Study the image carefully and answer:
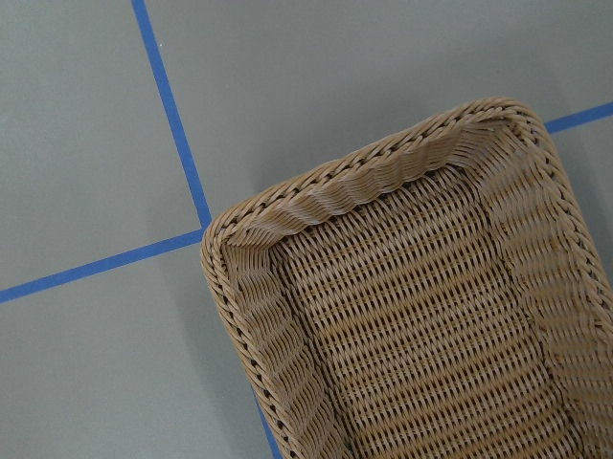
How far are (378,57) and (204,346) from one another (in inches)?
10.90

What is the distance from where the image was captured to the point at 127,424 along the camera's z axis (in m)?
0.375

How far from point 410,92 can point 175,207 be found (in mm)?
214

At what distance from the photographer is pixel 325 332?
0.351 meters

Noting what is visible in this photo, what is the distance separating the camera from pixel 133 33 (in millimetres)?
366

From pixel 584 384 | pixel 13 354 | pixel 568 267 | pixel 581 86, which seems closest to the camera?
pixel 568 267

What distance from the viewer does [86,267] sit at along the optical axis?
373mm

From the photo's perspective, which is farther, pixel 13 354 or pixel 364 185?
pixel 13 354

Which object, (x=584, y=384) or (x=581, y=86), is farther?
(x=581, y=86)

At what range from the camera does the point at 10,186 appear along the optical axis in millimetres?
374

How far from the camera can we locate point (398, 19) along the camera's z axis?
358mm

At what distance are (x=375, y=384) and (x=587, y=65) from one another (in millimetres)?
306

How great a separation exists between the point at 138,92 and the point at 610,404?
16.78 inches

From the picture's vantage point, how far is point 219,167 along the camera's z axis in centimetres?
36.7

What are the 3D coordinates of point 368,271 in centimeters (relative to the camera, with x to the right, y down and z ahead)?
(4.8, 3.1, 34.8)

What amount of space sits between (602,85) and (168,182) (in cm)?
36.0

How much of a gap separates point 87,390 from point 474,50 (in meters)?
0.426

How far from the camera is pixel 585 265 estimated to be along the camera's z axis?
0.288 metres

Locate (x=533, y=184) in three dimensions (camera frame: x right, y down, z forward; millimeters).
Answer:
(153, -32, 298)

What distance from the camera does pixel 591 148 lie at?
1.162ft

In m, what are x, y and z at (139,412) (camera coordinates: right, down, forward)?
(-0.141, 0.153, 0.374)

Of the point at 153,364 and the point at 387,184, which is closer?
the point at 387,184

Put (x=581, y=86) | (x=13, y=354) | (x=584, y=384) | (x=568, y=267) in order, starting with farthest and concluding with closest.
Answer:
(x=13, y=354), (x=581, y=86), (x=584, y=384), (x=568, y=267)
